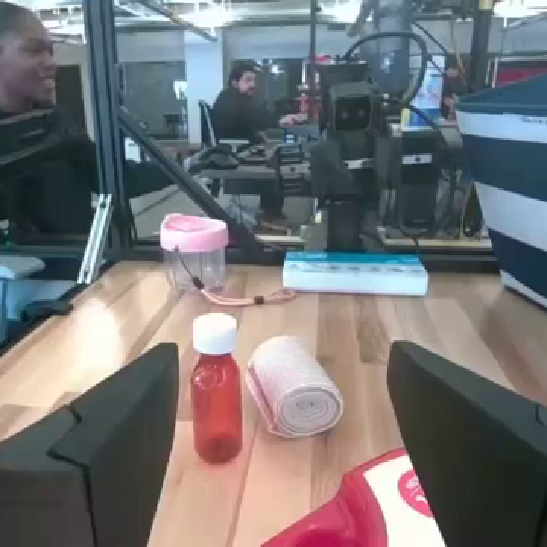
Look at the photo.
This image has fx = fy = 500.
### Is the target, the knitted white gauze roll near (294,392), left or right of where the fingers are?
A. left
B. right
B.

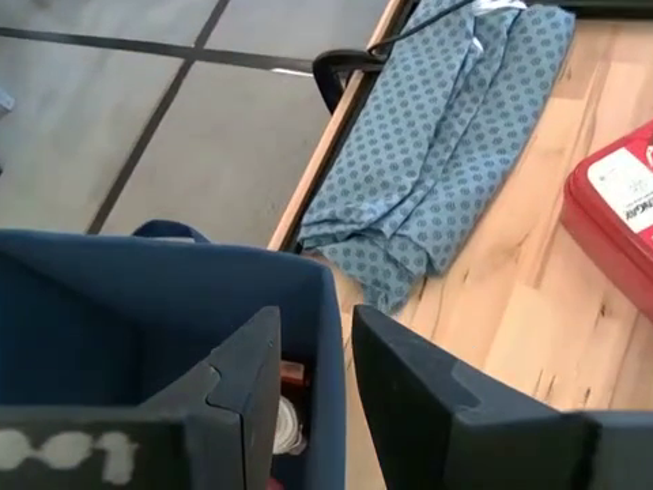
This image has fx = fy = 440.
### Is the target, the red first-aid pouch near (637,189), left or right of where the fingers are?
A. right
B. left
A.

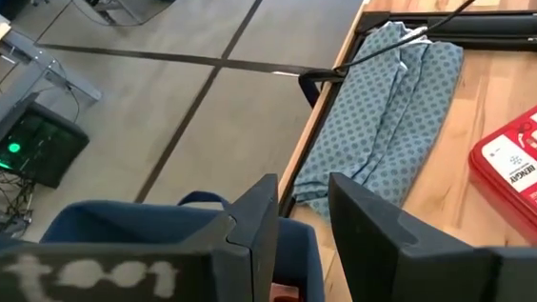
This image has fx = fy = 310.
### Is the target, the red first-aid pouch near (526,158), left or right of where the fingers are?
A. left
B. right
B.

